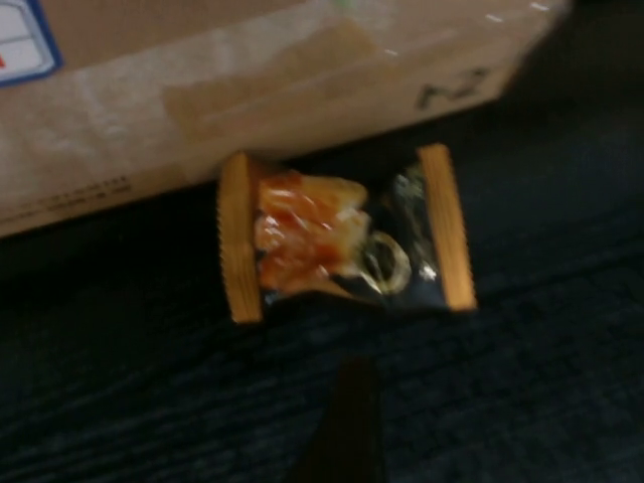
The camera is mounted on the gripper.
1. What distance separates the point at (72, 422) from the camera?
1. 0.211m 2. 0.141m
1. 0.211m
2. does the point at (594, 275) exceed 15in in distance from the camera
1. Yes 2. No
2. No
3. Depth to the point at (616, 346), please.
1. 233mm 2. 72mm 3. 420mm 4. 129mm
1. 233mm
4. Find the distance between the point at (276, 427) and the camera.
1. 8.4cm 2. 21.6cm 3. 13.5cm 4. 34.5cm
2. 21.6cm
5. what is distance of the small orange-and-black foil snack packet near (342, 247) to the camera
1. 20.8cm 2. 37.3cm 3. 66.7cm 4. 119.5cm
1. 20.8cm
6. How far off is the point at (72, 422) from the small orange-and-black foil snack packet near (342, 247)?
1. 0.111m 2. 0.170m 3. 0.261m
1. 0.111m
